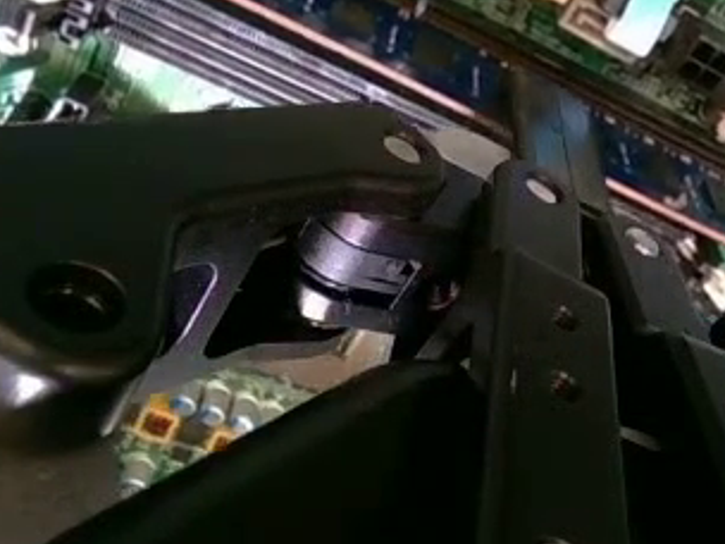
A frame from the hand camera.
Guess how far the spot at (77,337) is from the lens. -> 7.0 centimetres
For this image, determine the depth of the spot at (509,430). -> 7.5 centimetres
Which of these two is further from the camera: the spot at (697,440), the spot at (170,51)? -> the spot at (170,51)
The spot at (230,101) — depth? -> 19.6 centimetres
What's the camera's distance to the spot at (487,311)? -> 9.1 centimetres
